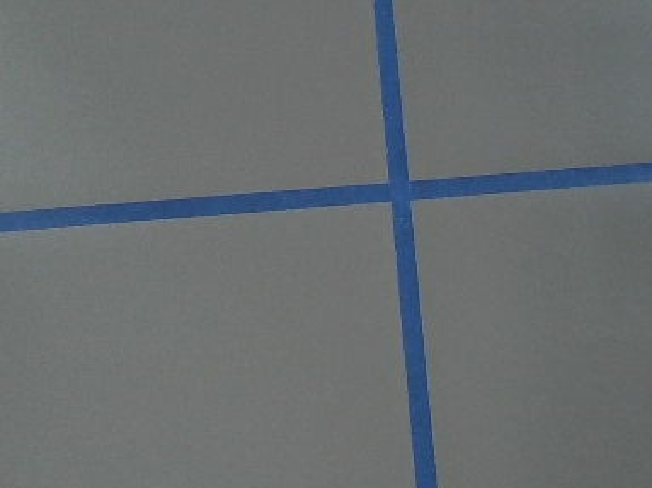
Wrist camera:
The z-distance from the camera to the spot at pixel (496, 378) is 37.3 cm.
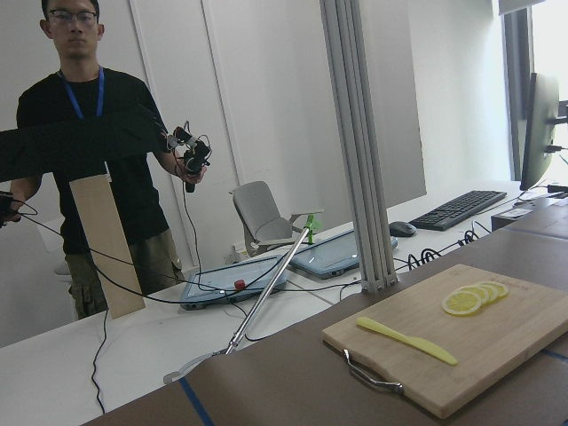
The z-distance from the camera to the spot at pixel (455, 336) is 56.8 cm.
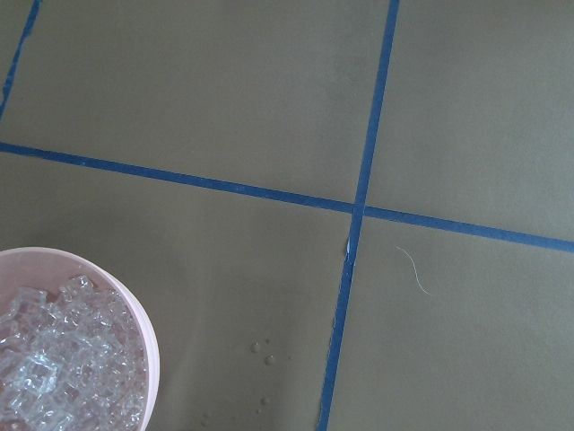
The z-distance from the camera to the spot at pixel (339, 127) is 42.8 cm.
